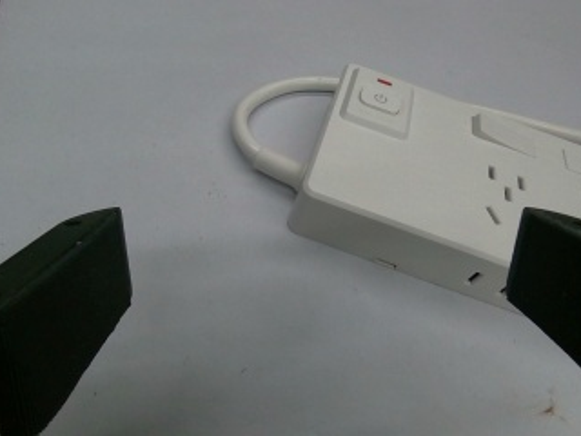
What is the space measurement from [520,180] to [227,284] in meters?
0.127

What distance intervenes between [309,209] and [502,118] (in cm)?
11.0

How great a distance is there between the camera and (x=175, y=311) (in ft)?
0.425

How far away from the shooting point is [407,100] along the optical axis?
6.89 inches

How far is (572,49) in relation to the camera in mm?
306

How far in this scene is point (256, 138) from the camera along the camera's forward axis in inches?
7.14

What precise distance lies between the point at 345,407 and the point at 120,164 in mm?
123

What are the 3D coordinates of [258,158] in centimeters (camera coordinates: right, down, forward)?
(-1.3, -2.4, 16.2)

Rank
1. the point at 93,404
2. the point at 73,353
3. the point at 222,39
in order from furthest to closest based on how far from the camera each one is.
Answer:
the point at 222,39 → the point at 93,404 → the point at 73,353

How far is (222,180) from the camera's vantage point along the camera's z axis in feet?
0.538

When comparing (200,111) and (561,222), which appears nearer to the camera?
(561,222)

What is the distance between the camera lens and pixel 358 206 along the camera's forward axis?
0.138m

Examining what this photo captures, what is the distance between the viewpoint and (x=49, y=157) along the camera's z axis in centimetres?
15.3

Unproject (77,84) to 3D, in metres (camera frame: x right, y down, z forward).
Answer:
(-0.097, -0.060, 0.178)

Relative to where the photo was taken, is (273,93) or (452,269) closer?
(452,269)

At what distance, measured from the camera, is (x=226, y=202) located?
0.519 feet

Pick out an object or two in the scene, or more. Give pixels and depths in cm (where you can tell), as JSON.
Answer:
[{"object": "pale table", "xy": [117, 117], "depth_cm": 17.2}, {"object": "white cable", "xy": [244, 126]}, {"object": "white power strip", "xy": [462, 191], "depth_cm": 15.2}]

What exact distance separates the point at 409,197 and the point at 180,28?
6.32 inches
